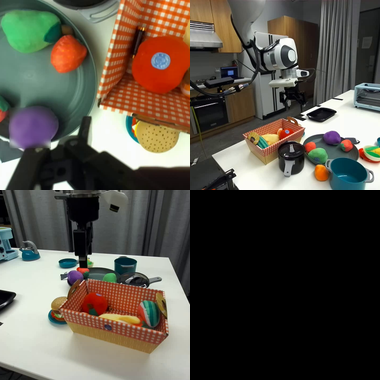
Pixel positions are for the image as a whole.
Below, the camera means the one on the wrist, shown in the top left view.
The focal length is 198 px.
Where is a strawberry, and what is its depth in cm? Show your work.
Location: (68, 54)
Edge pixels: (55, 69), (78, 41)
Size in the image = √((78 - 55)² + (69 - 41)²) = 36 px
Real size ≈ 5.2 cm
Depth = focal length · real size / size in the image = 198 · 5.2 / 36 = 28.6 cm
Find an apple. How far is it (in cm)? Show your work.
Location: (162, 64)
Edge pixels: (145, 88), (175, 37)
Size in the image = √((175 - 145)² + (88 - 37)²) = 59 px
Real size ≈ 7.7 cm
Depth = focal length · real size / size in the image = 198 · 7.7 / 59 = 25.8 cm
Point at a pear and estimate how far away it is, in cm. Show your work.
Location: (27, 30)
Edge pixels: (3, 31), (61, 31)
Size in the image = 61 - 3 = 58 px
Real size ≈ 7.8 cm
Depth = focal length · real size / size in the image = 198 · 7.8 / 58 = 26.6 cm
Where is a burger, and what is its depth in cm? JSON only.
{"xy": [156, 136], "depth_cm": 29.6}
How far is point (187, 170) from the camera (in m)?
0.096
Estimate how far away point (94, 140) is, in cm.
38.6
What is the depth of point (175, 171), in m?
0.095
